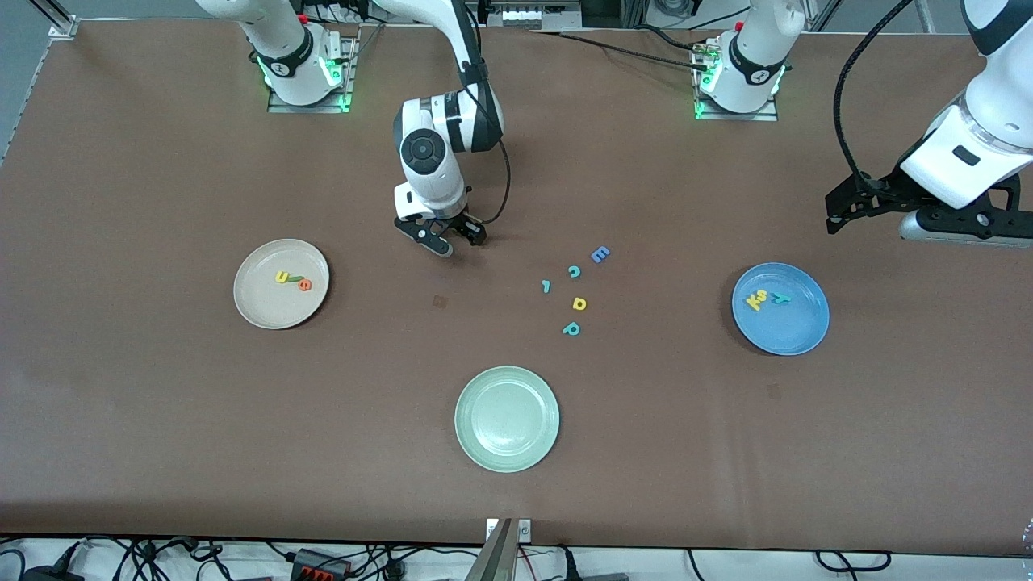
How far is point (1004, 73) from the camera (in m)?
0.427
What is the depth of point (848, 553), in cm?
95.9
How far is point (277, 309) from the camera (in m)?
1.099
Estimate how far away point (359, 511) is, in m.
0.978
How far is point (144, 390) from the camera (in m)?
1.045
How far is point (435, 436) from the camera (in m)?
1.020
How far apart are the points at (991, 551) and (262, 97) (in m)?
1.788
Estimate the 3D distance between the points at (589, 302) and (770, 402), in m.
0.405
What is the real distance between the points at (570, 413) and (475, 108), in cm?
59.2
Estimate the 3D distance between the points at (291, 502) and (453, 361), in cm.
39.3
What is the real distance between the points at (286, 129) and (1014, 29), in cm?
126.8
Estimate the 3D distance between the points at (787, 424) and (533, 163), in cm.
76.6
